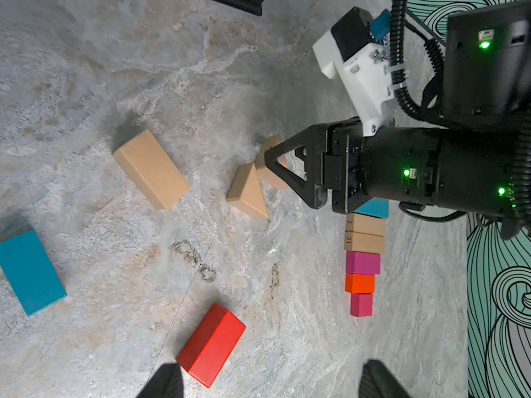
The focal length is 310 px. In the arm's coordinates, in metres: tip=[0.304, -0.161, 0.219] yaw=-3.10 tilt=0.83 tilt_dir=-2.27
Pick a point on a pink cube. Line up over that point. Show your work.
Pink cube: pixel (361, 304)
Going straight down, the gripper lands at: (123, 285)
Gap right in the picture ≈ 0.300 m
Gap up in the picture ≈ -0.051 m
Picture right, in the arm's axes = (cos(yaw), sin(yaw)) = (cos(-3.10), sin(-3.10)) = (-0.999, -0.042)
Picture up, in the arm's axes = (-sin(yaw), cos(yaw)) = (0.042, -0.999)
Move = gap right × picture right + gap up × picture up = 0.300 × (-0.999, -0.042) + (-0.051) × (0.042, -0.999) = (-0.302, 0.038) m
Goal = tip + move = (0.304, -0.161) + (-0.302, 0.038) = (0.002, -0.123) m
Length of the move = √((-0.302)² + 0.038²) = 0.304 m
Lined up to begin with (within 0.02 m)? 0.304 ≥ 0.02, so no
